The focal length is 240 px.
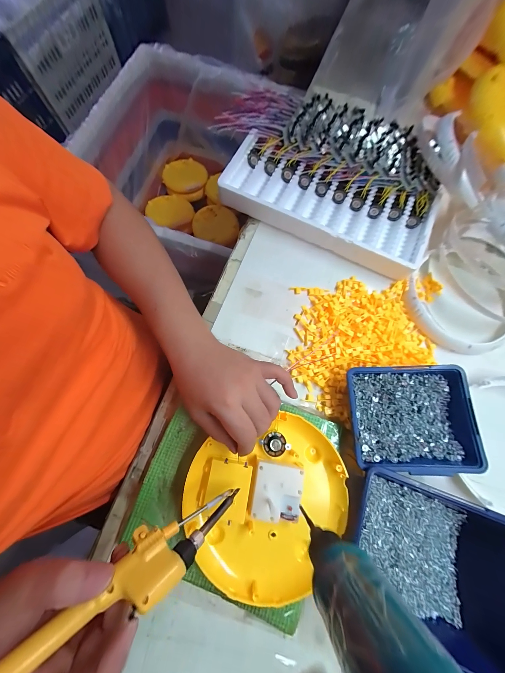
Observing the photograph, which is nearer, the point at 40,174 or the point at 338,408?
the point at 40,174

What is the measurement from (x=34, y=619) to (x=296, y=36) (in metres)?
1.259

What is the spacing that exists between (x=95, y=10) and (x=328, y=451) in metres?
2.279

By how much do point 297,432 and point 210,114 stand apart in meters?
1.018

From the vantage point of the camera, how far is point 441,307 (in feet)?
1.260

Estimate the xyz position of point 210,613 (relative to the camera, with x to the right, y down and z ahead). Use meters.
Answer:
(-0.047, 0.314, 0.269)

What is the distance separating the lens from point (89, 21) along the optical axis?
4.167 ft

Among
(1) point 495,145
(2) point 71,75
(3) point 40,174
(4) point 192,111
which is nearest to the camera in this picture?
(3) point 40,174

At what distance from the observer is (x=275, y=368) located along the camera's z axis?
0.275 metres

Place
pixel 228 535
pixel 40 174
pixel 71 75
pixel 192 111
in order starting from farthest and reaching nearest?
1. pixel 71 75
2. pixel 192 111
3. pixel 228 535
4. pixel 40 174

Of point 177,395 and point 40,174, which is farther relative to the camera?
point 177,395

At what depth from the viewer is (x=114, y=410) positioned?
0.905 feet

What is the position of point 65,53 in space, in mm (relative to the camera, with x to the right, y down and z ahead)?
(-934, -1415, 1185)

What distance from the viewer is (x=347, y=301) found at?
375 millimetres

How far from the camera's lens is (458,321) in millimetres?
383

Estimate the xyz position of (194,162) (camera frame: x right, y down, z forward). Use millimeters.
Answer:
(-254, -760, 1033)

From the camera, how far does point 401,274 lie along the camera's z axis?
373mm

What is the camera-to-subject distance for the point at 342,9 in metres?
0.706

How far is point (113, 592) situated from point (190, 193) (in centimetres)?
119.7

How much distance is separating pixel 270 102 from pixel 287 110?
0.111 feet

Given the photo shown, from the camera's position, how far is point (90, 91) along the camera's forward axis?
53.10 inches

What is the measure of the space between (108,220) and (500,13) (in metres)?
0.654

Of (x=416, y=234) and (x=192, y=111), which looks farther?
(x=192, y=111)
